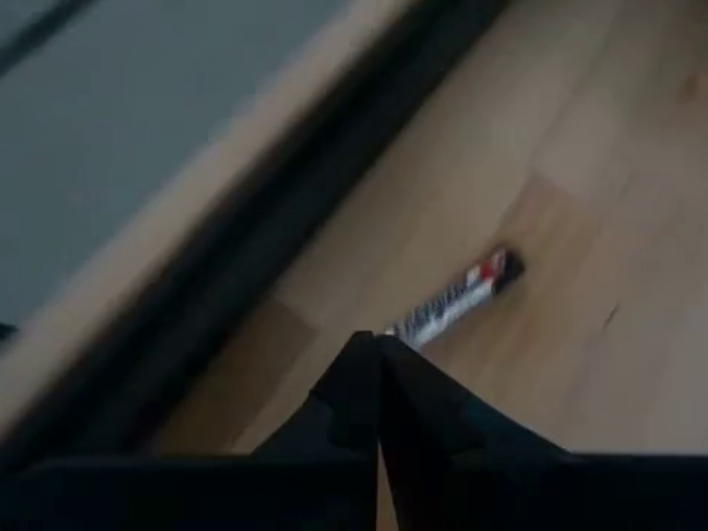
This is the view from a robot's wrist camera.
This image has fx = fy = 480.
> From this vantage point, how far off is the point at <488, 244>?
12.8 centimeters
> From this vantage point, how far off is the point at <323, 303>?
11.8 centimeters
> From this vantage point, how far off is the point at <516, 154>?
13.8 centimeters
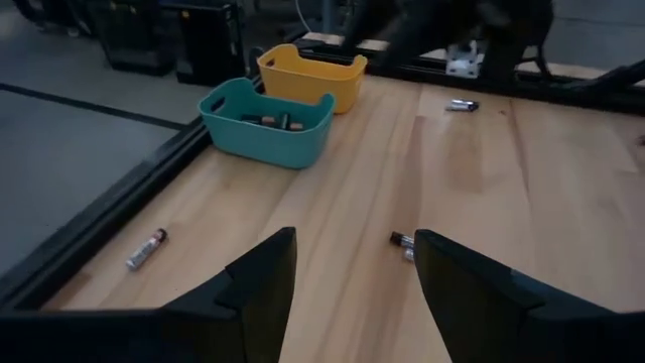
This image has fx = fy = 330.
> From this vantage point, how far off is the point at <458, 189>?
37.1 centimeters
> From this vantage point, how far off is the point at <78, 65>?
260.2 centimeters
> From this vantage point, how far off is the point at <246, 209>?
34.4 centimeters
